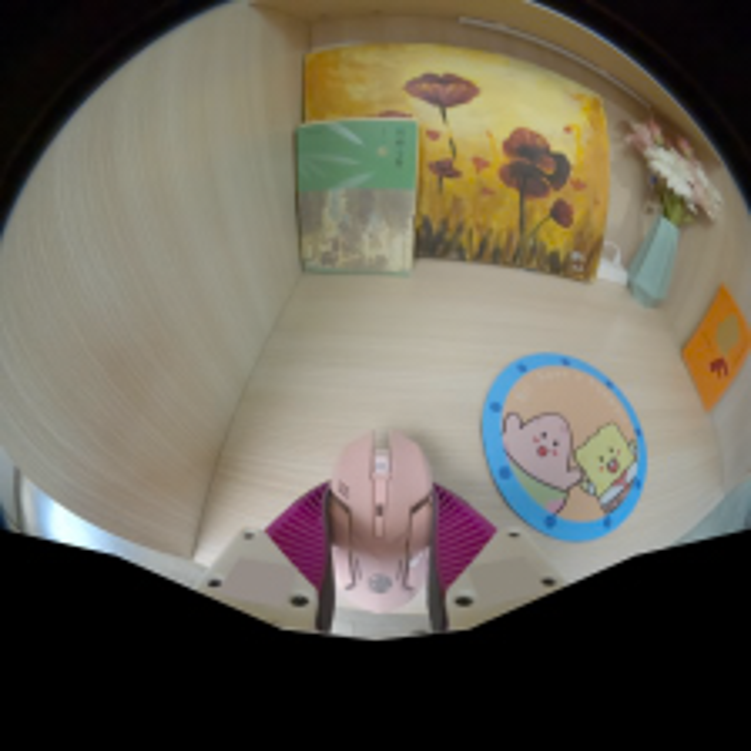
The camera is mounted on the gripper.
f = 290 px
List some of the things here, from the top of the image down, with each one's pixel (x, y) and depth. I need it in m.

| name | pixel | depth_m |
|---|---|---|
| green book | [357, 179] | 0.332 |
| round blue cartoon mat | [568, 454] | 0.227 |
| white plastic object | [253, 578] | 0.069 |

